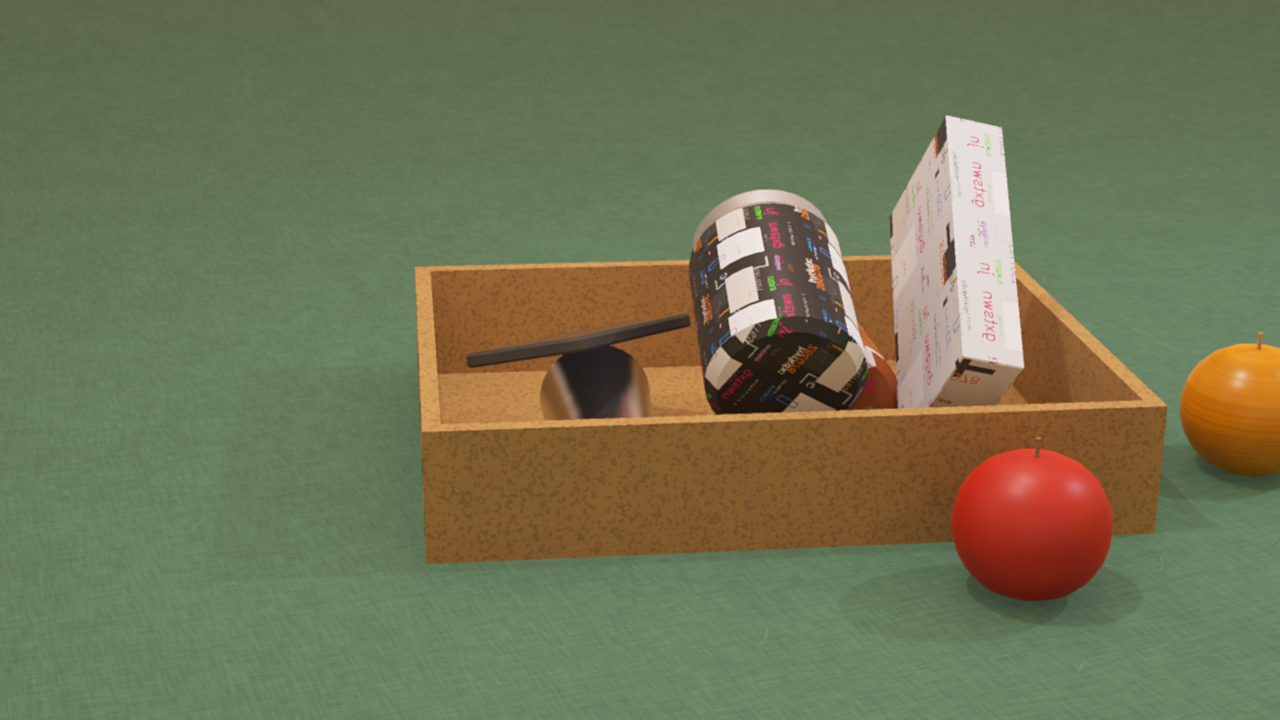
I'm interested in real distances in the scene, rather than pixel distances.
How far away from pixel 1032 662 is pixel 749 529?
0.180m

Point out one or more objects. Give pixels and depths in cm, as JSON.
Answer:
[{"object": "jar", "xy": [774, 309], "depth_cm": 104.5}]

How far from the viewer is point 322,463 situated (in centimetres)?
117.0

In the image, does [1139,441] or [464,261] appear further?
[464,261]

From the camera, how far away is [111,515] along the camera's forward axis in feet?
3.593

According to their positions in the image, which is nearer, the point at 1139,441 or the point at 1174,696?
the point at 1174,696

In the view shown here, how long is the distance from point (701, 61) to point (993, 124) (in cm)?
45.5

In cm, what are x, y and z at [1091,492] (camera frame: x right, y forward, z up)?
(22.5, 97.8, -6.6)

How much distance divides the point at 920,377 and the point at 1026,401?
18.0cm

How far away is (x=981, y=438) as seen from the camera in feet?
3.457

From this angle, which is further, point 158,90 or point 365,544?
point 158,90

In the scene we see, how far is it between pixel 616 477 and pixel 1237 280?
0.711m

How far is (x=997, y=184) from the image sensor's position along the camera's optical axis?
1.139 m

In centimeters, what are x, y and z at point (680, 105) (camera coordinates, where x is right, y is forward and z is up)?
(4.4, 215.2, 27.9)

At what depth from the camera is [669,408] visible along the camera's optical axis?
4.116 feet

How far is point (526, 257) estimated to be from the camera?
1.587 m

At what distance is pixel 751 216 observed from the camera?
3.638 ft

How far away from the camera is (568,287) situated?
4.274ft
